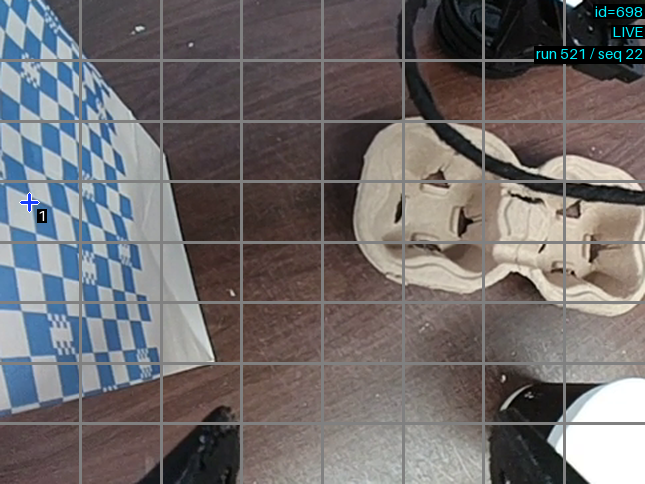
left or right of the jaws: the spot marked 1 It's left for the spot marked 1.
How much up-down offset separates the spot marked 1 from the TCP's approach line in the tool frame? That's 42 mm up, gripper frame.
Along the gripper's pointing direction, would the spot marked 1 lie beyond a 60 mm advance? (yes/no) No.
